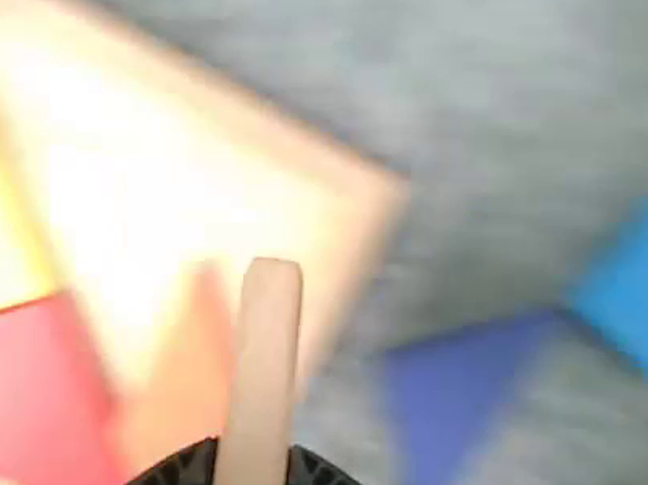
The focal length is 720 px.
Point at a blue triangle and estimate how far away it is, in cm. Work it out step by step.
Position in the image: (448, 382)
Opposite edges: (384, 356), (494, 420)
Span in pixels = sqrt((494 - 384)^2 + (420 - 356)^2) = 127 px
Physical span: about 3.3 cm
Depth = focal length * physical span / span in pixels = 720 * 3.3 / 127 = 18.7 cm
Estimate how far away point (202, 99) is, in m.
0.17
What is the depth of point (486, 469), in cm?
19.4
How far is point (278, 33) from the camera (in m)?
0.17
